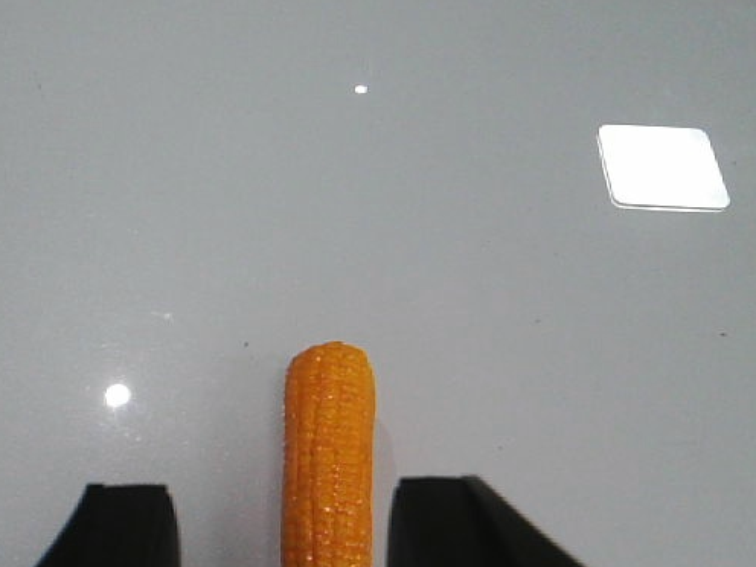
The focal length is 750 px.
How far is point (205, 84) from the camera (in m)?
0.54
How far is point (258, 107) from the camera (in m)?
0.53
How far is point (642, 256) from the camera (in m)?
0.44
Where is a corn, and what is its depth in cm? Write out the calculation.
Position in the image: (325, 534)
Opposite edges: (283, 492), (371, 494)
Size in pixels = √((371 - 283)² + (494 - 492)²) = 88 px
Real size ≈ 3.8 cm
Distance = focal length · real size / size in pixels = 750 · 3.8 / 88 = 32.4 cm
